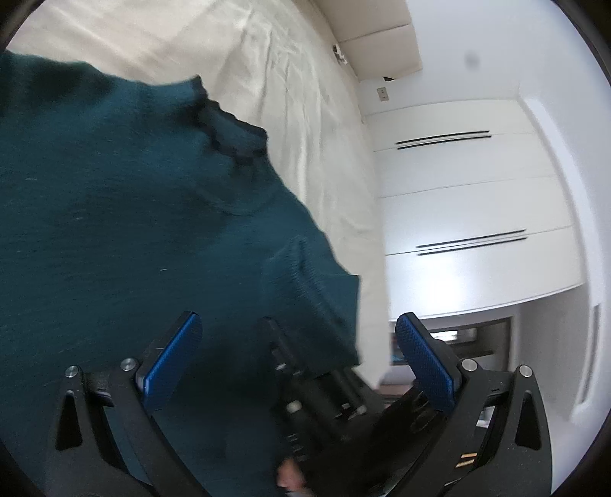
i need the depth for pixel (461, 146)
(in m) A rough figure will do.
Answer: Its depth is about 1.72 meters.
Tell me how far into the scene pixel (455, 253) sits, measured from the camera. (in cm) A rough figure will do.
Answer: I'd estimate 168 centimeters.
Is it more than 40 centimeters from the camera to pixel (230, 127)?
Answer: No
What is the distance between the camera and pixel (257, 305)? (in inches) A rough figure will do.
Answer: I'd estimate 8 inches.
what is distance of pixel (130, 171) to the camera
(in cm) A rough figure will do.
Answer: Around 10 centimeters.
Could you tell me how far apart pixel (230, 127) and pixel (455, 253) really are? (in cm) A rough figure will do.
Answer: Best guess: 204 centimeters.
